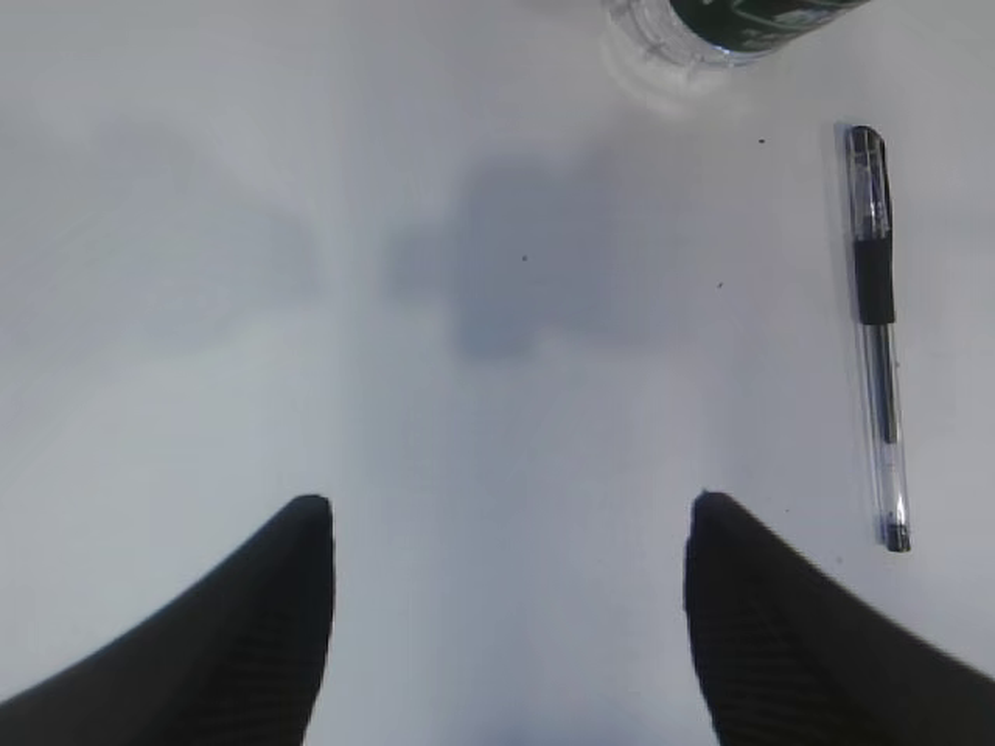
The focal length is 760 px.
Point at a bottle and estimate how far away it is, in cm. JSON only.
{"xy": [686, 31], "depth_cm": 23.0}
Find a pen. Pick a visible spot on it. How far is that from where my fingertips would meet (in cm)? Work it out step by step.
Where the fingertips would meet: at (511, 548), depth ≈ 12.0 cm
Pen: at (865, 146), depth ≈ 26.8 cm
Forward = object depth - fingertip depth = 26.8 - 12.0 = 14.8 cm
Right of the fingertips ≈ 12.5 cm
Down from the fingertips ≈ -10.1 cm
Distance = √(forward² + right² + down²) = √(14.8² + 12.5² + (-10.1)²) = 21.8 cm
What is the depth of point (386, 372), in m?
0.243
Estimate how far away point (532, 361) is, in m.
0.252
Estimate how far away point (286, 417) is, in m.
0.238
